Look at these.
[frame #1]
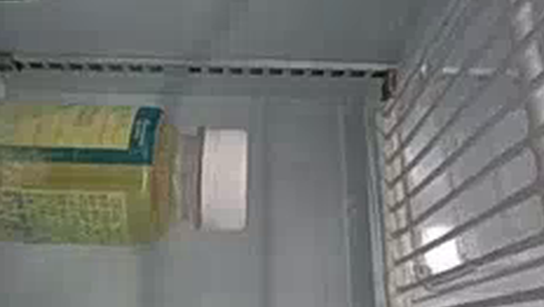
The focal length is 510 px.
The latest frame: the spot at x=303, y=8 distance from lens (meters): 0.297
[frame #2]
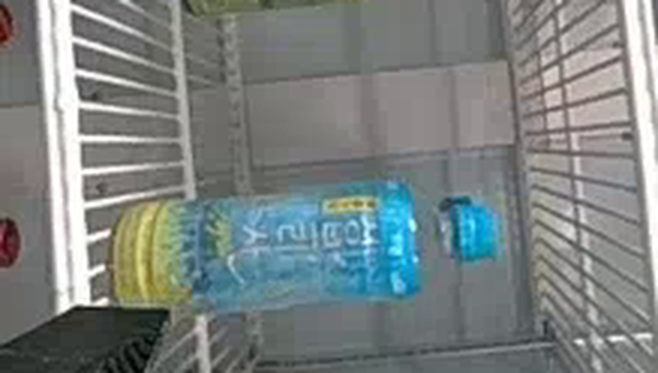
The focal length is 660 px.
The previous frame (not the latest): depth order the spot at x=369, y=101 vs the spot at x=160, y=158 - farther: spot at x=369, y=101
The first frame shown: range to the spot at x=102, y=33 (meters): 0.319
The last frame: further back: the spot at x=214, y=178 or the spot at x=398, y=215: spot at x=214, y=178
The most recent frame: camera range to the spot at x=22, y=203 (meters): 0.682
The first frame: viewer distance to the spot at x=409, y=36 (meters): 0.321
